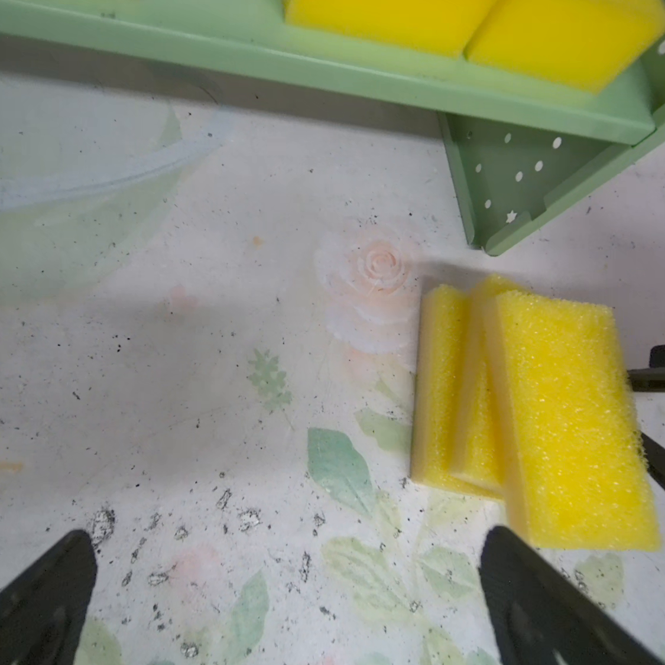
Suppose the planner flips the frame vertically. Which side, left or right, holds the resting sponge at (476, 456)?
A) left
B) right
B

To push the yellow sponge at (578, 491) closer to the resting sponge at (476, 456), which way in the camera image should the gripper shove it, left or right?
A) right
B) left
B

